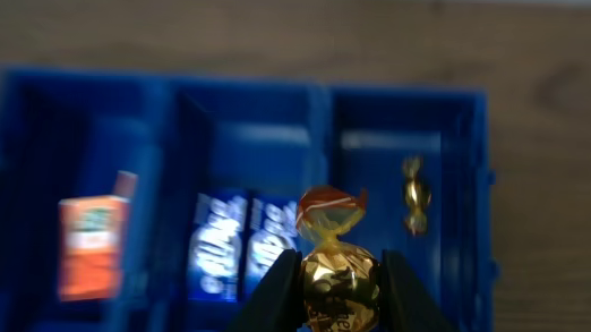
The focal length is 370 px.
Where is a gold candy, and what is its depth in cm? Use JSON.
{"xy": [417, 190], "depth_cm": 28.3}
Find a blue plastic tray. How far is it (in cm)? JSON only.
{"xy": [272, 138], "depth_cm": 29.7}
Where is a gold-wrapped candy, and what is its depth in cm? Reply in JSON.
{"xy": [340, 266], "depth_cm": 8.2}
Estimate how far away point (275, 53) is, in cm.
32.2
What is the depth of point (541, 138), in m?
0.306
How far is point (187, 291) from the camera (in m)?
0.249
